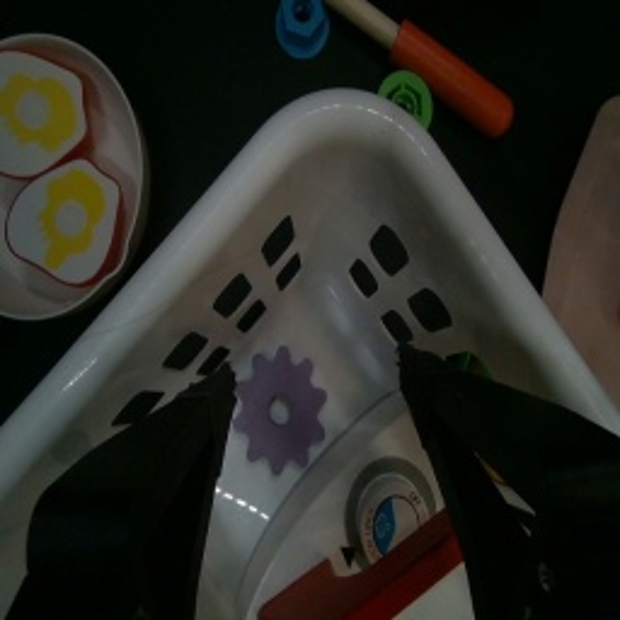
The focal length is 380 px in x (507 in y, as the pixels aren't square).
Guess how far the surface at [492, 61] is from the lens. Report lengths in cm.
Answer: It's about 28.8 cm away.
